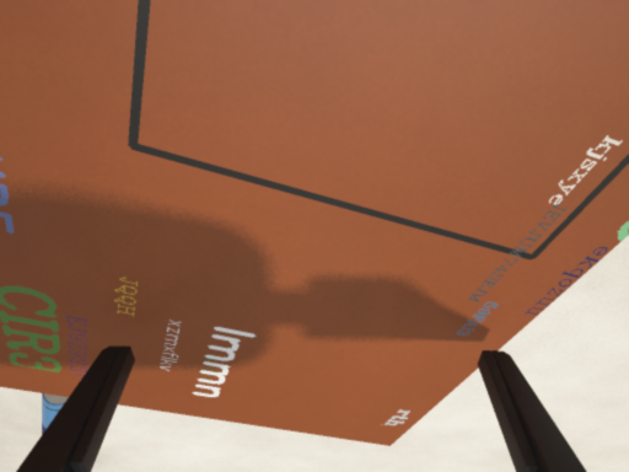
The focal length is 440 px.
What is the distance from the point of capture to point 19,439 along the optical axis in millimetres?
186

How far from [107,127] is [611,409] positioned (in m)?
0.194

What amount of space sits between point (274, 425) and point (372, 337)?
56 millimetres

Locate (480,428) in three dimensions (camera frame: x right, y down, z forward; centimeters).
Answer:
(6.7, 7.8, 17.8)

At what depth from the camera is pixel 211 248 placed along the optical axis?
0.088m

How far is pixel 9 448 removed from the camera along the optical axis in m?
0.192

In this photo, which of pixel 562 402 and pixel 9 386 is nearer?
pixel 9 386

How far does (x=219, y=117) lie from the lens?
69mm

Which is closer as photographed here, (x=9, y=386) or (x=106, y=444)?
(x=9, y=386)

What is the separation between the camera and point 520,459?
0.083 metres

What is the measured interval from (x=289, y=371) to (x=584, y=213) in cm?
8.0

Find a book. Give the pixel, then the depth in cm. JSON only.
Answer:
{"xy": [300, 196], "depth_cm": 7.9}

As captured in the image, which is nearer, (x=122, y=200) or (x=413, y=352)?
(x=122, y=200)

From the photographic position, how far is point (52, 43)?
0.200ft

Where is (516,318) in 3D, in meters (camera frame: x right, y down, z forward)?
(0.047, 0.019, 0.103)

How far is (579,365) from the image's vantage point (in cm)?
14.6

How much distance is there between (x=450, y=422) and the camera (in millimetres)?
175

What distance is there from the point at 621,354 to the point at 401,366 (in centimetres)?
7.9
